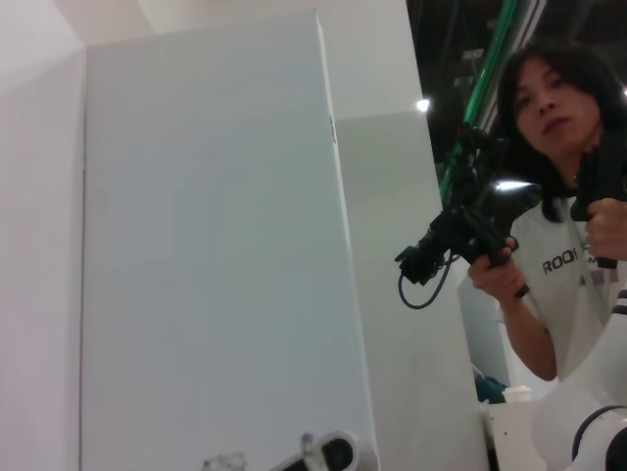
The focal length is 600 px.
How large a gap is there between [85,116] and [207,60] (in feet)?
0.69

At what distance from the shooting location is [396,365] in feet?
5.94

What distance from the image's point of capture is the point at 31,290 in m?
0.73

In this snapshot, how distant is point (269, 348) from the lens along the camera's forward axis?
81.5 cm

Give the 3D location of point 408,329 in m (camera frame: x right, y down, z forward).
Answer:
(0.314, 0.281, 1.855)

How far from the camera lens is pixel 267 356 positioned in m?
0.81

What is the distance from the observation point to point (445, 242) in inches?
34.82

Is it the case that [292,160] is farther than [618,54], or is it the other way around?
[618,54]

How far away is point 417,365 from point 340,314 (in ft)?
3.51

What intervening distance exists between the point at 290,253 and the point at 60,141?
1.203 feet

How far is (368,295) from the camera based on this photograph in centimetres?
189.6

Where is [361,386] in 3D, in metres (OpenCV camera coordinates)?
(0.073, 0.197, 0.798)

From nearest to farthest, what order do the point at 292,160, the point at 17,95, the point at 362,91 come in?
the point at 17,95 < the point at 292,160 < the point at 362,91

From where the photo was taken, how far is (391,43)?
2.22 meters

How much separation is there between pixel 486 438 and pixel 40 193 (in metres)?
1.46

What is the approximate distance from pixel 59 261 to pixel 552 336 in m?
0.81

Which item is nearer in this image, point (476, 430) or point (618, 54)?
point (476, 430)

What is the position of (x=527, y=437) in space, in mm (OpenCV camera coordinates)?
(629, 565, 1717)

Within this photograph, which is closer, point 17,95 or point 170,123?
point 17,95

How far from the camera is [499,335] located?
2091 mm

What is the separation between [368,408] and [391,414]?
1.01 metres

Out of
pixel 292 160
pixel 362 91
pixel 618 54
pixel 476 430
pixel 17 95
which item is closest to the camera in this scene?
pixel 17 95

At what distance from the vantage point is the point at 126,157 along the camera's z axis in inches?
36.11
